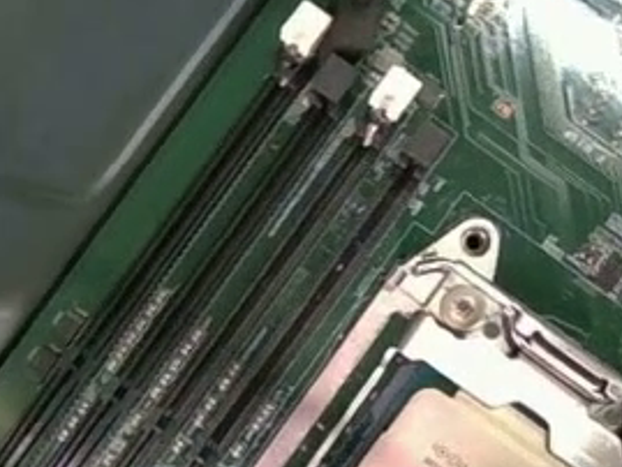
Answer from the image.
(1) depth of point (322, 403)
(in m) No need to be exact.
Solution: 0.18m
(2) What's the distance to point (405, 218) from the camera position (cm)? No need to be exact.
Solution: 18cm
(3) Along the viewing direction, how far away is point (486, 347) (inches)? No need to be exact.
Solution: 7in
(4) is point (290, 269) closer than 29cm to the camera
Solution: yep
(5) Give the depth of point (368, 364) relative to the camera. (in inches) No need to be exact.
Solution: 7in
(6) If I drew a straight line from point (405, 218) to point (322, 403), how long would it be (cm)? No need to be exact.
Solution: 4cm
